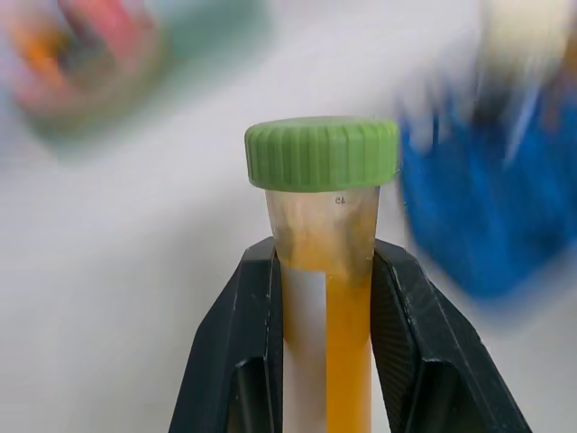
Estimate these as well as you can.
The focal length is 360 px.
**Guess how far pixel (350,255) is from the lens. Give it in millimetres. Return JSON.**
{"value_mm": 75}

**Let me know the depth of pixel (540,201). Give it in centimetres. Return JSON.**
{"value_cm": 19.3}

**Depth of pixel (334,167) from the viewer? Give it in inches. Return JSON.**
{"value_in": 2.6}

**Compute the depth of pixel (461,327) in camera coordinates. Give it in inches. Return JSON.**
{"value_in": 2.5}

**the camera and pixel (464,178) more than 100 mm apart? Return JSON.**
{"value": true}

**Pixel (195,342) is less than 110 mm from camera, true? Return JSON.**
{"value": true}

